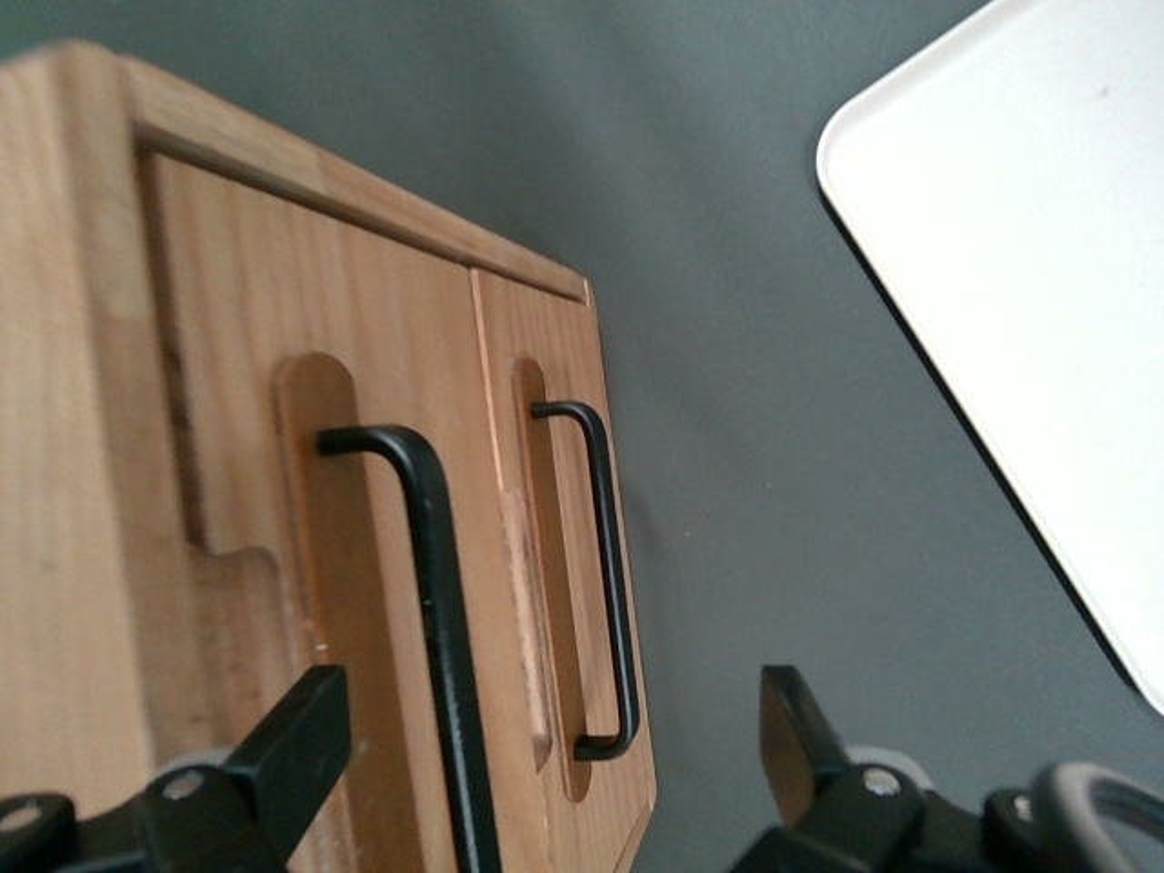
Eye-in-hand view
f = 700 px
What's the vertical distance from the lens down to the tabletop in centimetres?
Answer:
roughly 43.6 cm
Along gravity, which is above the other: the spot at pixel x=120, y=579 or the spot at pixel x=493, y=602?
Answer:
the spot at pixel x=120, y=579
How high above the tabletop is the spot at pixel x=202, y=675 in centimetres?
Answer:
roughly 32.5 cm
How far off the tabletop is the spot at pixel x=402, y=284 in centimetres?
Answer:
roughly 22.5 cm
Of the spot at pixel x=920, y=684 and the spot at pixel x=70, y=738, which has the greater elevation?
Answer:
the spot at pixel x=70, y=738
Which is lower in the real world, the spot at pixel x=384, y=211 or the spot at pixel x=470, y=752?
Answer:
the spot at pixel x=384, y=211
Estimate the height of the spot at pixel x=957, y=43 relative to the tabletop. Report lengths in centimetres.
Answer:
roughly 0.0 cm
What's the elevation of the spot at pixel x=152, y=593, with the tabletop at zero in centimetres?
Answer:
roughly 33.3 cm
